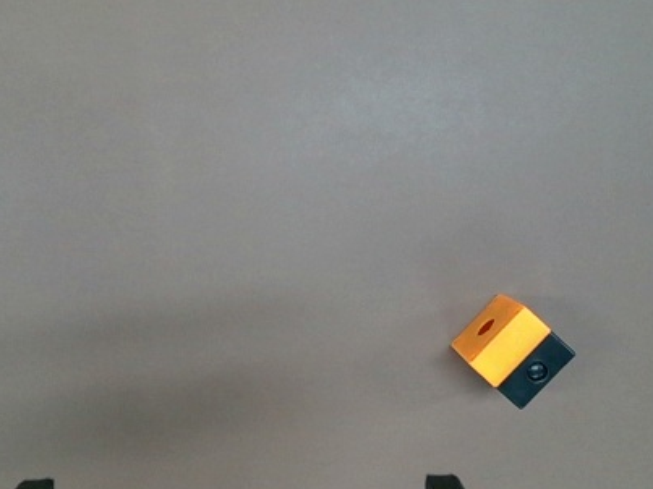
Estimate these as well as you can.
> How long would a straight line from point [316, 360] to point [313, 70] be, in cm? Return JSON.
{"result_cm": 28.6}
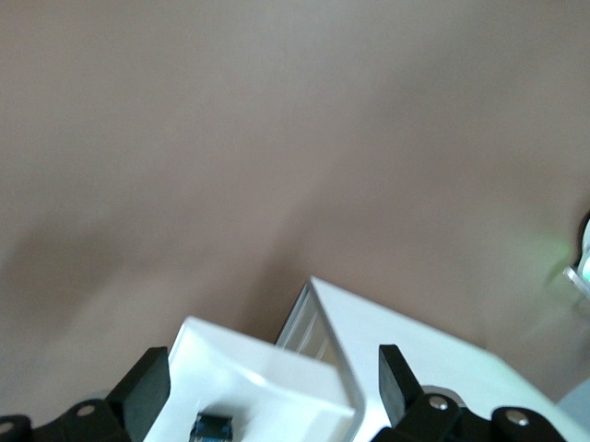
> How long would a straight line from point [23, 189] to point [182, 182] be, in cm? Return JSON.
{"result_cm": 20.2}
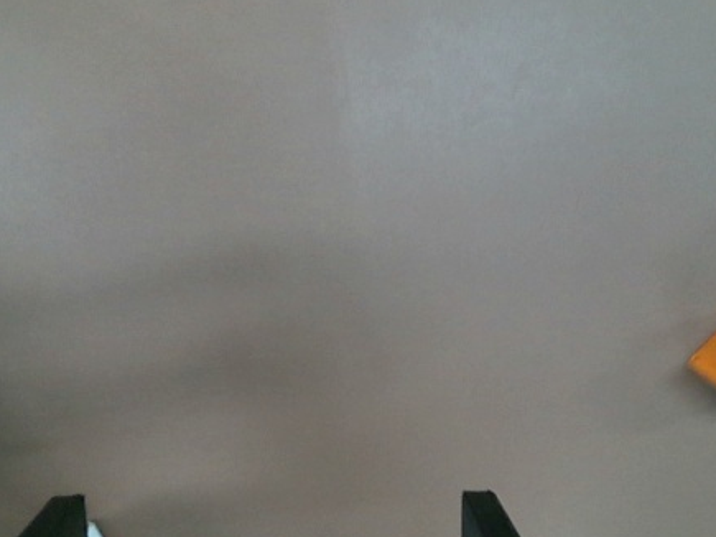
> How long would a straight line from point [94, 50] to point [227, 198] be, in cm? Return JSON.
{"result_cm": 17.2}
